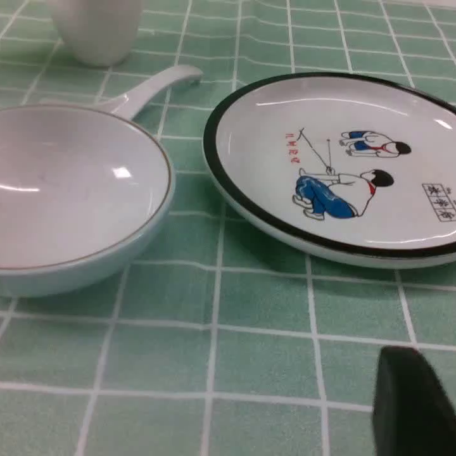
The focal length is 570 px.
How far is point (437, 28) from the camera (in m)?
0.56
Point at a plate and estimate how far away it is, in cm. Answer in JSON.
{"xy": [356, 166], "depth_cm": 37.2}
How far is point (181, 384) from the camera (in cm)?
25.0
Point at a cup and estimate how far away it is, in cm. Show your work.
Location: (95, 23)
Edges: (59, 33), (137, 33)
Apparent span = 137 - 59 = 78 px
True span ≈ 5.6 cm
Distance = focal length * true span / apparent span = 570 * 5.6 / 78 = 40.9 cm
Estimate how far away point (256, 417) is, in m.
0.24
